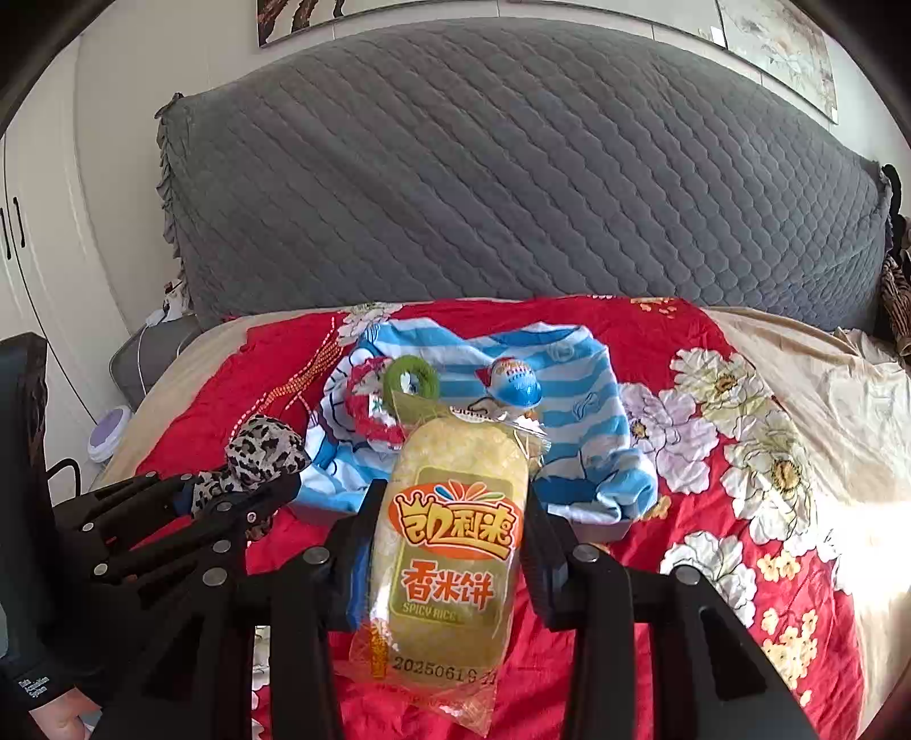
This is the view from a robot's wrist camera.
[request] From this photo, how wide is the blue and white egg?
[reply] approx. 1.7 inches
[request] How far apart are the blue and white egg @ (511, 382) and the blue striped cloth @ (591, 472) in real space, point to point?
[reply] approx. 4.1 inches
